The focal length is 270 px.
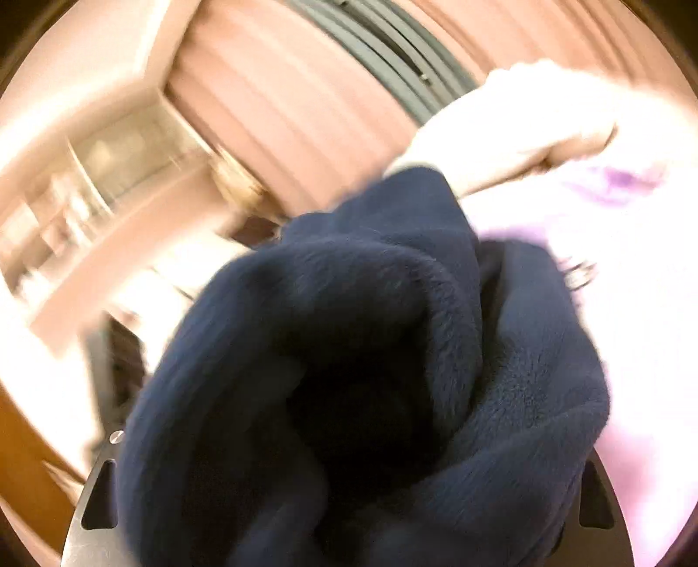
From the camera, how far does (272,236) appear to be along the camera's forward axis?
1.293 metres

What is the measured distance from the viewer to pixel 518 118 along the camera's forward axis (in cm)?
29.0

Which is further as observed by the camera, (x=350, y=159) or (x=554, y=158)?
(x=350, y=159)

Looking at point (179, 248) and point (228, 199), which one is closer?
point (179, 248)

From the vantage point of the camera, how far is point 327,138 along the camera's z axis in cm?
111.7

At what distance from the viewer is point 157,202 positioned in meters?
1.166

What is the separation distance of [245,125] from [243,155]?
0.193 meters

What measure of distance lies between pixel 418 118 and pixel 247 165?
992 mm

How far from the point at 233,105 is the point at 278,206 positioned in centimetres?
69.2

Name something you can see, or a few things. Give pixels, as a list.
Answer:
- fleece [349,392]
- pale sheet [633,305]

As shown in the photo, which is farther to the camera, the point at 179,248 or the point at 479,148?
the point at 179,248

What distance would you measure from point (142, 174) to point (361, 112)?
1248mm

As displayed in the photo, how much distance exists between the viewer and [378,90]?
2.831ft

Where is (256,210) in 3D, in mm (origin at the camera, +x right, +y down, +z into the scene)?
(-509, -495, 1404)

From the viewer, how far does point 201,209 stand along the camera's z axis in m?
1.342

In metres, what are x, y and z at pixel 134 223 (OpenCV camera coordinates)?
(-1.137, -0.401, 1.071)

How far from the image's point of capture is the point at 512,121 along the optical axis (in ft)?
0.982

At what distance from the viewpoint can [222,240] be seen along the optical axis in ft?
4.093
